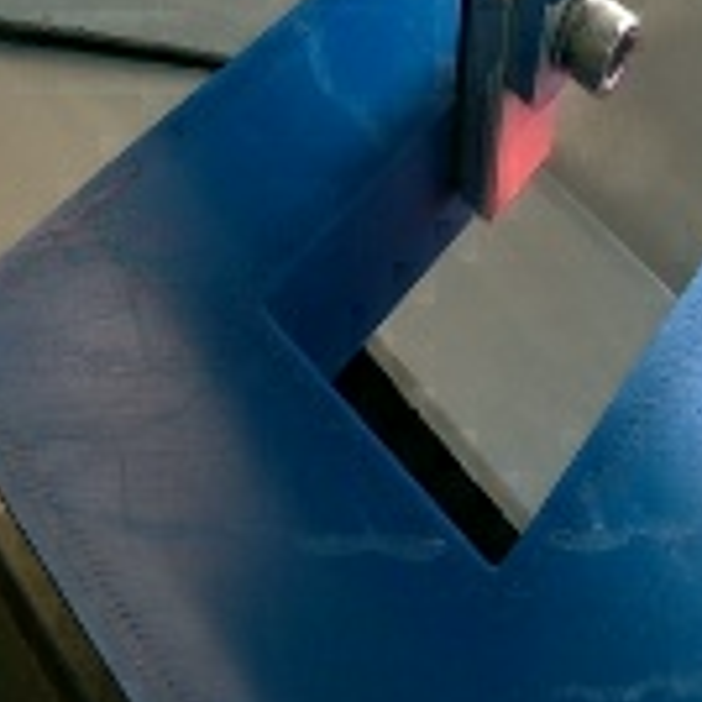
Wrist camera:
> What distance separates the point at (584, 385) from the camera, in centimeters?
34.9 cm
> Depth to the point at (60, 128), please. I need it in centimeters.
25.8 cm
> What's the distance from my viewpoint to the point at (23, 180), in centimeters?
22.9 cm
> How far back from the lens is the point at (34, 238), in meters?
0.111 m
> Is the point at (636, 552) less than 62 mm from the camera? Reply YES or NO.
NO
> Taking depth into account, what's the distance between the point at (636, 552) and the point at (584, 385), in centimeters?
26.7 cm
